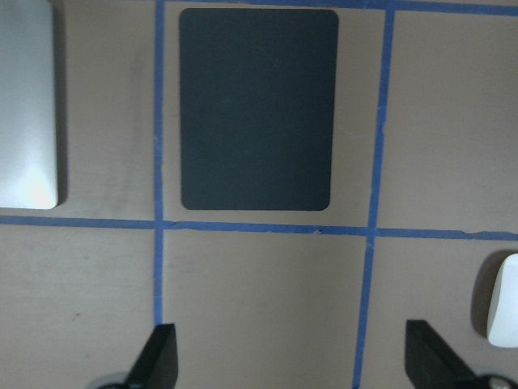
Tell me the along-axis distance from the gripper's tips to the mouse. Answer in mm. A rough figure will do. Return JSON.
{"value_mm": 259}
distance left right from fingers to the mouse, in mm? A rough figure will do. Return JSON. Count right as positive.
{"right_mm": 265}
